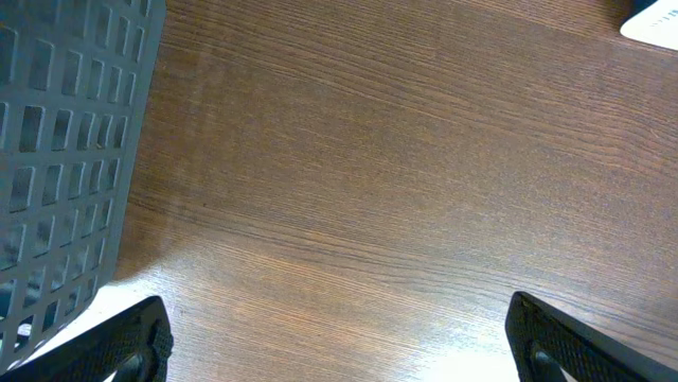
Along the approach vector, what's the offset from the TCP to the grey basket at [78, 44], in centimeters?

17.0 centimeters.

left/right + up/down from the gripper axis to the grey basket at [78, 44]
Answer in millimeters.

Left: 170 millimeters, up: 61 millimeters.

